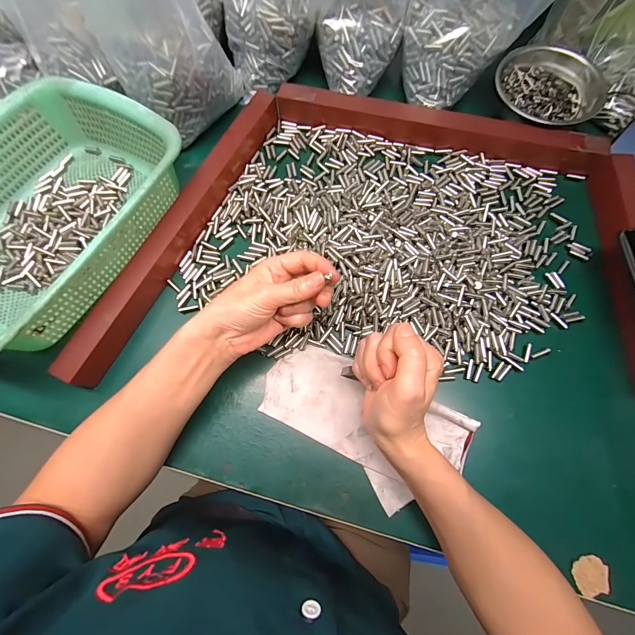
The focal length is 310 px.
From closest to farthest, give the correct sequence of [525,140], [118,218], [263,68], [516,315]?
1. [118,218]
2. [516,315]
3. [525,140]
4. [263,68]

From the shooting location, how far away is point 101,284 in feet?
1.07

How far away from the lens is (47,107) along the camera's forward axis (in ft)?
1.21

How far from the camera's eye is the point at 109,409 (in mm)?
260

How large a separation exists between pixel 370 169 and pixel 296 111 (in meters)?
0.13

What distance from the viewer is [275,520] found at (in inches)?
14.92

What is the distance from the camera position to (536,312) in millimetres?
337

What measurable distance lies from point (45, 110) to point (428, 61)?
456 mm

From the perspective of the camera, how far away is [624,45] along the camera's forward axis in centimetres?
37.8

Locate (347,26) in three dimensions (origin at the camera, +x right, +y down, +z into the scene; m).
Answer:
(0.036, -0.348, 0.376)

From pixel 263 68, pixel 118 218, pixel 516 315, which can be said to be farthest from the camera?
pixel 263 68

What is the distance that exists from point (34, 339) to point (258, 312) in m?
0.22

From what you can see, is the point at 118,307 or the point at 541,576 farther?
the point at 118,307

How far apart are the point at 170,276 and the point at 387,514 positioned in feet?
1.08

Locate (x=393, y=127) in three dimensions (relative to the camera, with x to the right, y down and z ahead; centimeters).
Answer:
(9.7, -24.4, 40.4)

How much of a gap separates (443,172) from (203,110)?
12.10 inches

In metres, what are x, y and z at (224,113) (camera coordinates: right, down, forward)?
(-0.125, -0.275, 0.423)

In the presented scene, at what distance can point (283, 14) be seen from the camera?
37.3 centimetres

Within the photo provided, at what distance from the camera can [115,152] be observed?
1.340 ft

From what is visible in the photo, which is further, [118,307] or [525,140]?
[525,140]

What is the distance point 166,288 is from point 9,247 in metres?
0.18

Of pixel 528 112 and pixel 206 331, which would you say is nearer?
pixel 206 331

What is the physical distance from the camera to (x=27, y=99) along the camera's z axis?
0.35 metres
